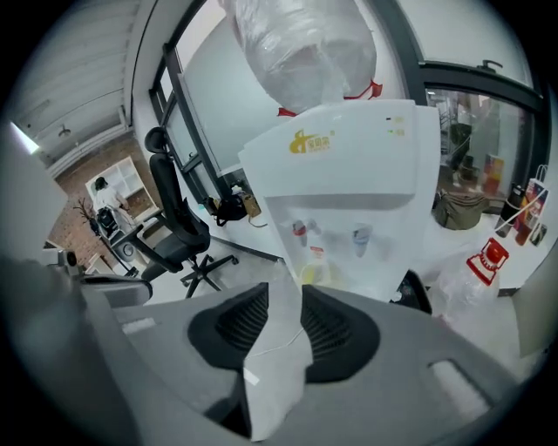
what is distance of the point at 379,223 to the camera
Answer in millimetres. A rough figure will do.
193
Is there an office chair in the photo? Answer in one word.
Yes
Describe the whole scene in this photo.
A wide, round-edged view shows an indoor room with a white water-dispenser-like machine near the middle and a clear plastic-wrapped object on top of it. A black office chair stands to the left, with a person and a brick wall further back. Dark-framed glass panels are behind the machine, and the gripper is in the foreground.
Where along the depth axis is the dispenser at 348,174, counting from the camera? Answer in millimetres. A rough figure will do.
149
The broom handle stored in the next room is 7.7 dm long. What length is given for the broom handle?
The broom handle is 7.7 dm long.
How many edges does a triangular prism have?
Nine edges
